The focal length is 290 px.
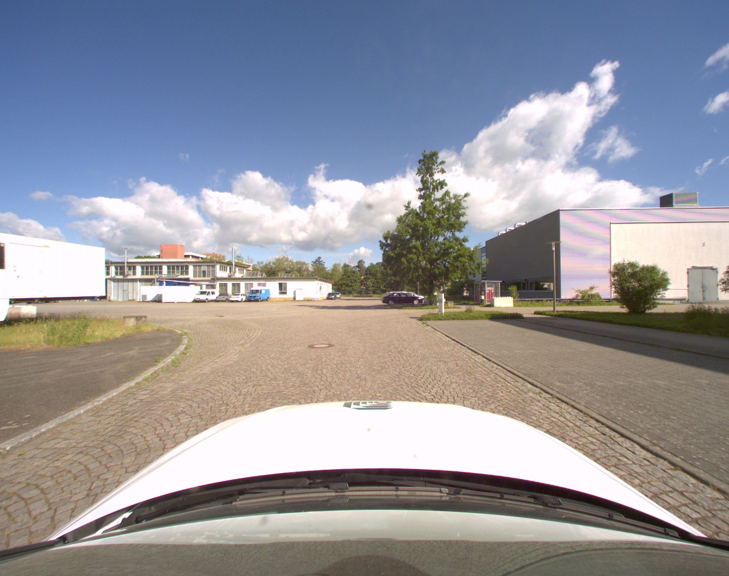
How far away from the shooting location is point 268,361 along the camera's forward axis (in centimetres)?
675

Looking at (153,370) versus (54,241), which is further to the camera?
(54,241)

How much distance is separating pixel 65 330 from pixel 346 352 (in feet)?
27.9

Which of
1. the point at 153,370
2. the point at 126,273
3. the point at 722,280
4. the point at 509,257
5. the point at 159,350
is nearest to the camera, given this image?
the point at 153,370

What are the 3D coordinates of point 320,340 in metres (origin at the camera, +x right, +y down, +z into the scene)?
(-1.46, 1.69, 9.65)

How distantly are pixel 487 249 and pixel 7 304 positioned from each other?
150 feet

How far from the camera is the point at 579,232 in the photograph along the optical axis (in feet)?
88.0

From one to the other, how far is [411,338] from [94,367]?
793cm

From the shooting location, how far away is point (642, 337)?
28.2 ft

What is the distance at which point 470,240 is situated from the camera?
86.4 ft

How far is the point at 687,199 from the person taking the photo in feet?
91.8

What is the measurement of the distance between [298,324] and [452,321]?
25.7 ft

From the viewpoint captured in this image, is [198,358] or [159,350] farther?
[159,350]

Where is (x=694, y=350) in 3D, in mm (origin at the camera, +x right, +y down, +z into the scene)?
(7553, 1412, 6780)

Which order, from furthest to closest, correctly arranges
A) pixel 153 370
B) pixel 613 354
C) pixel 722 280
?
pixel 722 280
pixel 613 354
pixel 153 370

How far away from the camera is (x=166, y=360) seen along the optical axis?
22.0ft

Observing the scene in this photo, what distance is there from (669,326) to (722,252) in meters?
27.6

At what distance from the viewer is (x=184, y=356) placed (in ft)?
24.2

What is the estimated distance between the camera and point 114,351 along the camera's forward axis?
7631 mm

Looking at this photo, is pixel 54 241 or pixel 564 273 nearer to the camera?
pixel 54 241

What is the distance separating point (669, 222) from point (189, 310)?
44.5 meters

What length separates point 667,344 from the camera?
739cm

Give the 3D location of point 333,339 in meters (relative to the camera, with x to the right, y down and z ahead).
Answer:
(-1.05, 1.69, 9.84)
